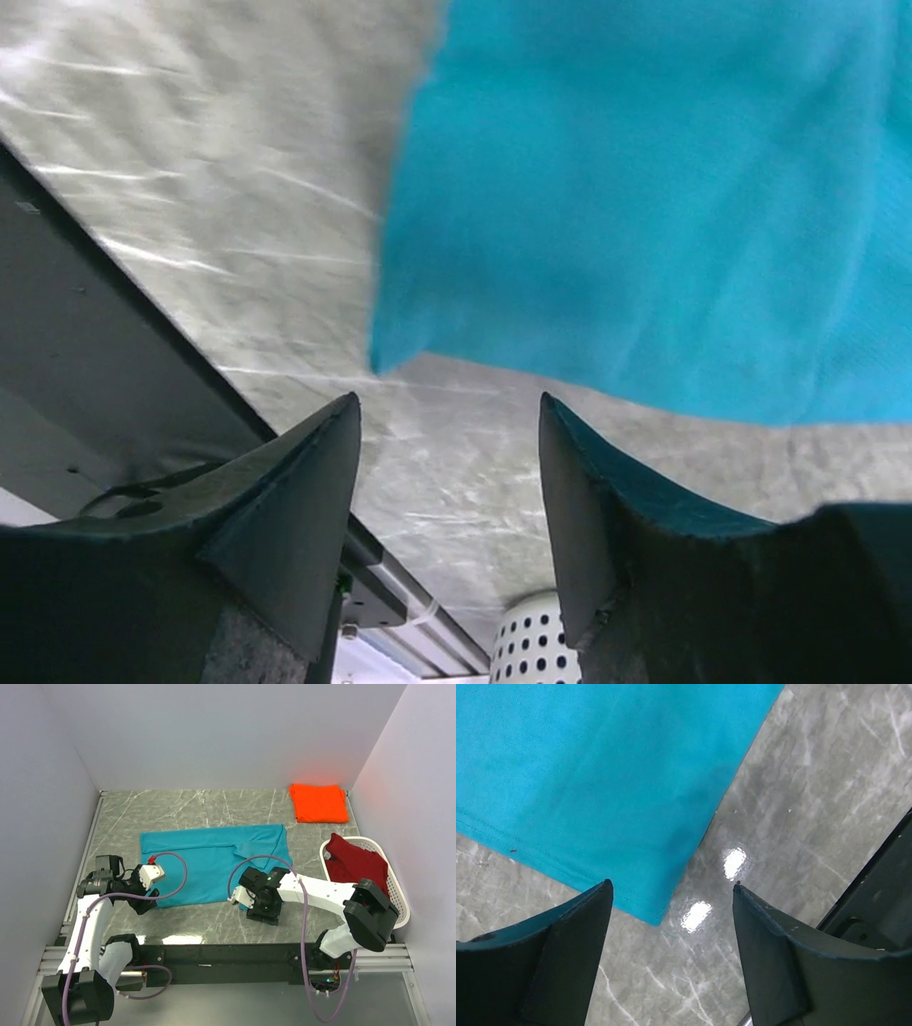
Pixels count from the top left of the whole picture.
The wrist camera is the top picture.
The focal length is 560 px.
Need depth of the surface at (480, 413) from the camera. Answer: 20.0 centimeters.
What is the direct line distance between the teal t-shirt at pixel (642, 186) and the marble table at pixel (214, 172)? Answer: Approximately 9.9 centimeters.
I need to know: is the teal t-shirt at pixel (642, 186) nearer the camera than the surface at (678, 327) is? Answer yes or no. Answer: Yes
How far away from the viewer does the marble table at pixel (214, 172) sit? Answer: Estimated at 12.9 centimeters.
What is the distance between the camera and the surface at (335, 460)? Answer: About 12.0 centimeters.
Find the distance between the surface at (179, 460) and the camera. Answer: Approximately 22.3 centimeters.
